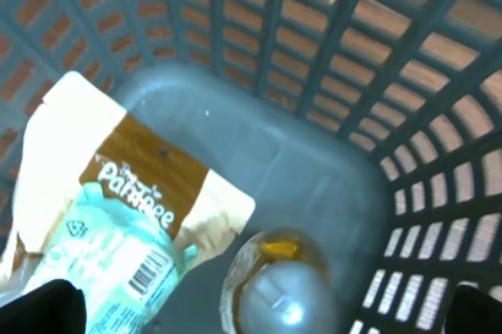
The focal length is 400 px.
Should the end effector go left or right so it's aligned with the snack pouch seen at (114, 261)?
left
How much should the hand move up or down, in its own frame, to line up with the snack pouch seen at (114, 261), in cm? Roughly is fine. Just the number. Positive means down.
8
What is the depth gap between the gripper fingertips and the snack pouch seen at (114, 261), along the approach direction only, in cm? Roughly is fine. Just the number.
11
